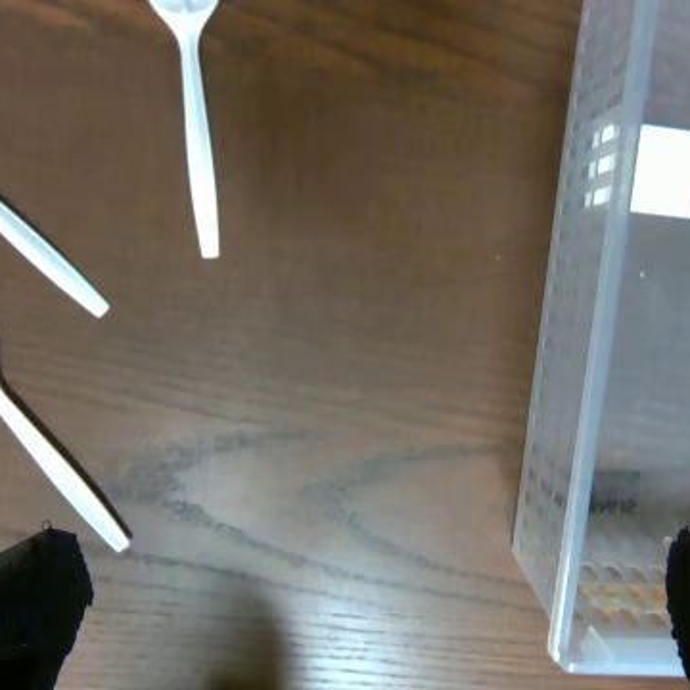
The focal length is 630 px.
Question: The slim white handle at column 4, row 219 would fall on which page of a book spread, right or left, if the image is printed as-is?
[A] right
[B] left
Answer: B

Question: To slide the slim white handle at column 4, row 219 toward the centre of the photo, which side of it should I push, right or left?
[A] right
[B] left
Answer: B

